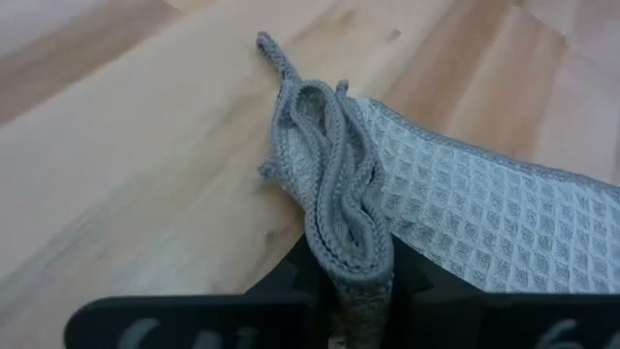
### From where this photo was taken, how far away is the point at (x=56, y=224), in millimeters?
90 mm, roughly.

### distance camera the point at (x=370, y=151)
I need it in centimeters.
It's 10.4 cm away.

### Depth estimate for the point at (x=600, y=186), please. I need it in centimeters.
Depth: 12.7 cm.

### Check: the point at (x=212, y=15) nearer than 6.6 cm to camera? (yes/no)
no

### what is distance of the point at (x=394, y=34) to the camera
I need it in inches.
6.2 in or so.

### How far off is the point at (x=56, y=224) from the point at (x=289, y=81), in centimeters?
About 8.9 cm.

